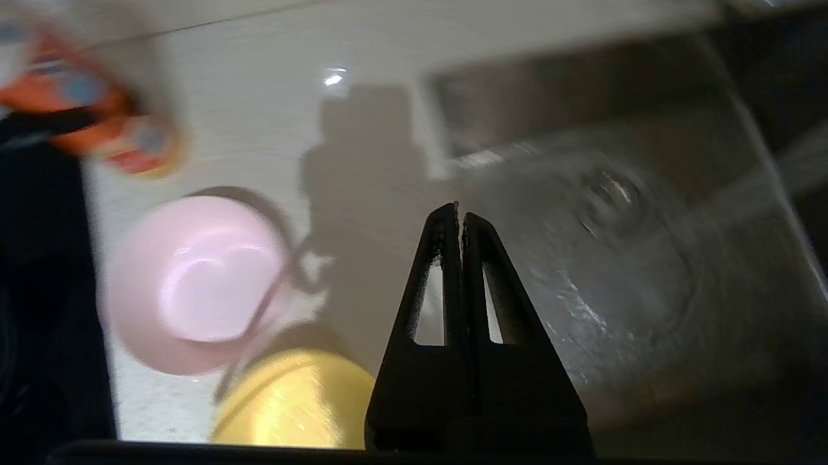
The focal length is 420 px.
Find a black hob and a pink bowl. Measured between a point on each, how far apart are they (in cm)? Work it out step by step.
Black hob: pixel (55, 399), depth ≈ 29.9 cm
Pink bowl: pixel (199, 263), depth ≈ 32.4 cm
Offset in the image plane ≈ 13.2 cm
Depth offset = 32.4 - 29.9 = 2.5 cm
Total distance = √(offset in the image plane² + depth offset²) = √(13.2² + 2.5²) = 13.4 cm
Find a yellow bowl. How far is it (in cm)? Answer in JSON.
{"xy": [294, 405], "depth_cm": 29.8}
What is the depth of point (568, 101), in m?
0.391
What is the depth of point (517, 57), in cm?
39.8
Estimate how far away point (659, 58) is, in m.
0.407
